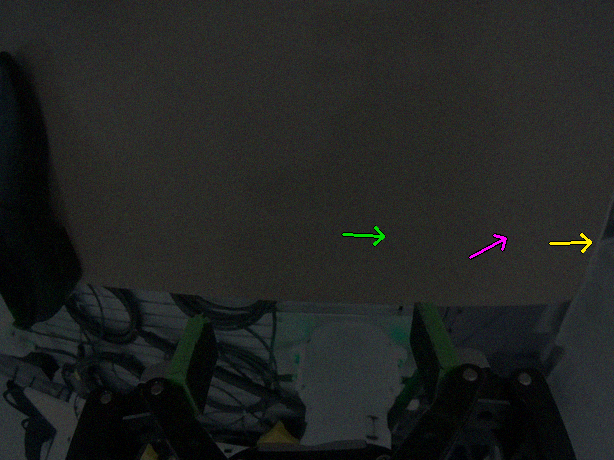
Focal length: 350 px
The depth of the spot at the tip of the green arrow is 275 millimeters.
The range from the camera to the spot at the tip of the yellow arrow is 253 millimeters.
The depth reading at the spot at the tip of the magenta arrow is 263 millimeters.
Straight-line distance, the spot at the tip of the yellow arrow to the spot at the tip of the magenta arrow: 102 millimeters.
